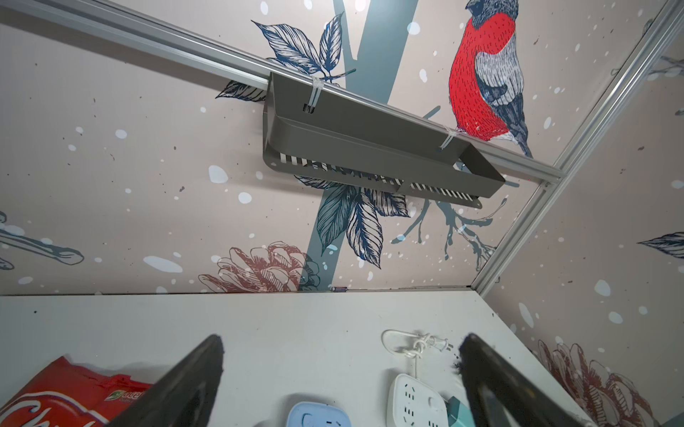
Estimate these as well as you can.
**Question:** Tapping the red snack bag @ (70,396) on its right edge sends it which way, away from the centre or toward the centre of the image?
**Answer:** away from the centre

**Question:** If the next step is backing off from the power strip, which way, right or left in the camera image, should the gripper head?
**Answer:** left

